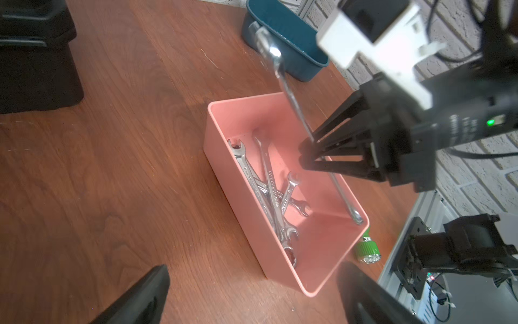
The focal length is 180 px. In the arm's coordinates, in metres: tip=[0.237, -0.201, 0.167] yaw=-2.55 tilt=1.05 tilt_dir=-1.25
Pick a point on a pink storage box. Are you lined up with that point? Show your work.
Pink storage box: pixel (330, 233)
Where the gripper would land if it went straight down: (201, 271)
Error right in the picture ≈ 0.185 m
Error up in the picture ≈ 0.047 m
Picture right, in the arm's axes = (cos(yaw), sin(yaw)) = (cos(-2.55), sin(-2.55)) = (-0.830, -0.558)
Picture up, in the arm's axes = (-sin(yaw), cos(yaw)) = (0.558, -0.830)
Move = error right × picture right + error up × picture up = 0.185 × (-0.830, -0.558) + 0.047 × (0.558, -0.830) = (-0.127, -0.142) m
Goal = tip + move = (0.237, -0.201) + (-0.127, -0.142) = (0.110, -0.343) m
Distance to move = √((-0.127)² + (-0.142)²) = 0.191 m
Lined up (within 0.02 m)? 0.191 ≥ 0.02, so no
